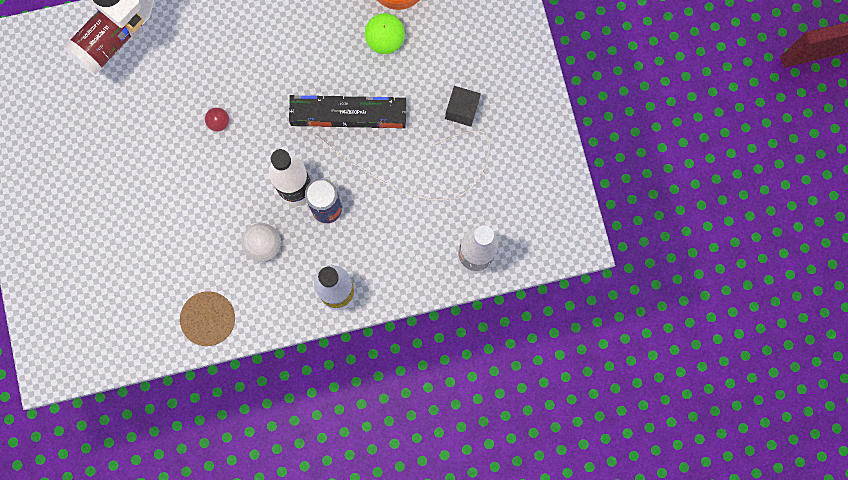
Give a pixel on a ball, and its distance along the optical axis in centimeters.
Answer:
(261, 242), 175.0 centimeters

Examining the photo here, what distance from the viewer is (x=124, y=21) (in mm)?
1556

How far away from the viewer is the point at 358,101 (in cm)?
182.3

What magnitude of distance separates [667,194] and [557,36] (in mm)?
529

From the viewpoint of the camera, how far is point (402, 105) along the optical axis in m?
1.823

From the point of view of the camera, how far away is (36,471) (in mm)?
2663

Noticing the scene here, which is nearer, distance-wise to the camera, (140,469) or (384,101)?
(384,101)

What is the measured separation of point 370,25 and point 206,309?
0.571 metres

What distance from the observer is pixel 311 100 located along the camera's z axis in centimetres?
182.2

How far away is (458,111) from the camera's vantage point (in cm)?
181.0

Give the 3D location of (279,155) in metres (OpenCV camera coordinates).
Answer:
(-0.223, -0.130, 1.606)

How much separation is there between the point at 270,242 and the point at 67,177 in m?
0.392

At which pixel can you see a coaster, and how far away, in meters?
(207, 318), 1.790 meters

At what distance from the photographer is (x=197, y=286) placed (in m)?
1.803

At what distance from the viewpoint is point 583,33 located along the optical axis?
2.874 meters

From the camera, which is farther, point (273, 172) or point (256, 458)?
point (256, 458)

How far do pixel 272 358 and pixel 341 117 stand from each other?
107.2 centimetres

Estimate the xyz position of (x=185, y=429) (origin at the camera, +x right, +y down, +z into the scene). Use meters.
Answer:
(-0.616, 0.489, 2.686)

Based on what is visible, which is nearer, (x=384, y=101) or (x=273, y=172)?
(x=273, y=172)
